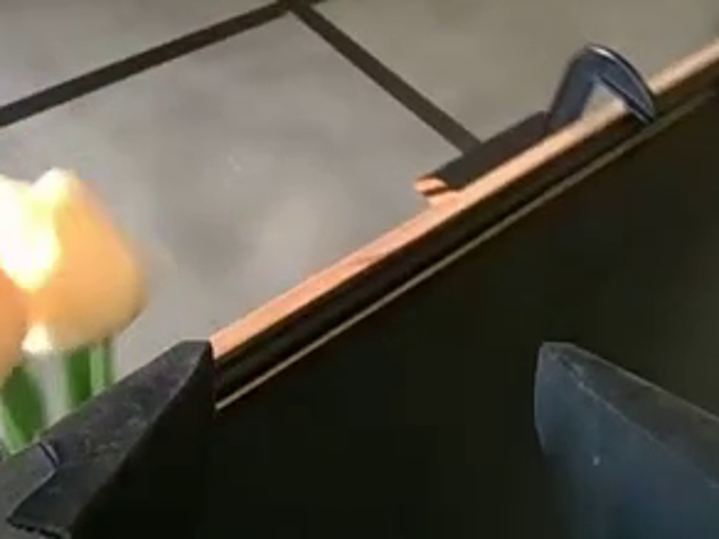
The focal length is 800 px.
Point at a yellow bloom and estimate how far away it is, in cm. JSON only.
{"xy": [57, 242], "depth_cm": 19.8}
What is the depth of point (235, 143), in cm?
194.3
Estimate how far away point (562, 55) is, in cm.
228.9
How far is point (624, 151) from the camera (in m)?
0.708
